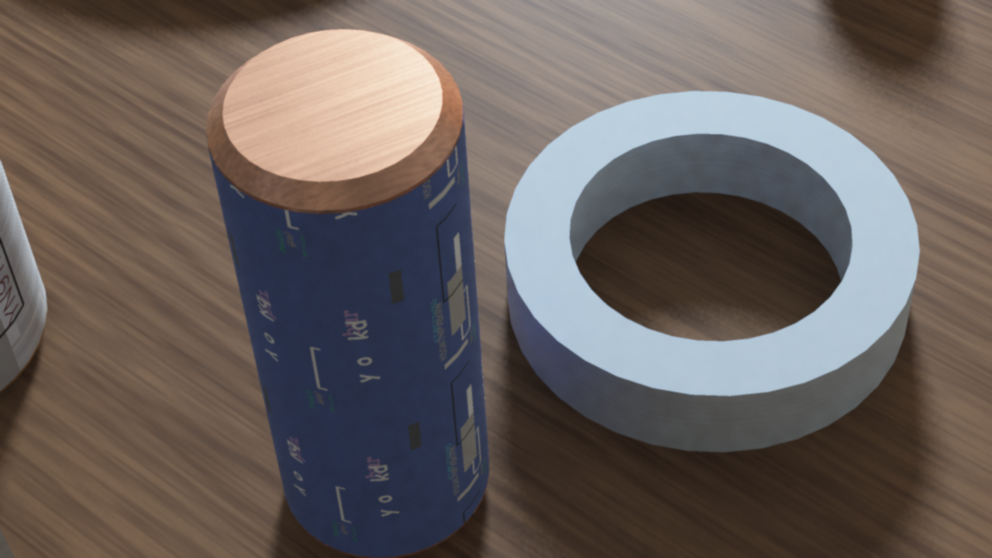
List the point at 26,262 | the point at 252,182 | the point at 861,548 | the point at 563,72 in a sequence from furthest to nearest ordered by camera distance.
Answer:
the point at 563,72 > the point at 26,262 > the point at 861,548 > the point at 252,182

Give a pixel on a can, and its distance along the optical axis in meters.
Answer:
[358,284], 0.378 meters

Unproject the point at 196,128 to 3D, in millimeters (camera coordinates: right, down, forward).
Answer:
(-92, -46, 566)

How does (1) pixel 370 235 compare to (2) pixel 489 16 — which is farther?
(2) pixel 489 16

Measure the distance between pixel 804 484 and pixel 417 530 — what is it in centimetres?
10.1

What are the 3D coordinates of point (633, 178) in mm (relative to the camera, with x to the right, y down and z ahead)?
(39, -29, 528)

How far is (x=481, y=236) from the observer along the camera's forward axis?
20.92 inches

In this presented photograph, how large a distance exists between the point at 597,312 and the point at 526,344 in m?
0.026

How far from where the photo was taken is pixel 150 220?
1.774 feet

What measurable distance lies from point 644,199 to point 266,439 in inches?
5.23

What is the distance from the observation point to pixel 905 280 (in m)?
0.482

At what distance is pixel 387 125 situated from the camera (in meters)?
0.370

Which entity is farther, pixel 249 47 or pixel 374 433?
pixel 249 47

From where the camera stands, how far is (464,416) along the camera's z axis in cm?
43.2

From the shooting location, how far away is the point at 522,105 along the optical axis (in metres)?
0.567

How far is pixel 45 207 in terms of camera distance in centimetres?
54.6

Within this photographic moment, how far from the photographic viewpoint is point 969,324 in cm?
50.3
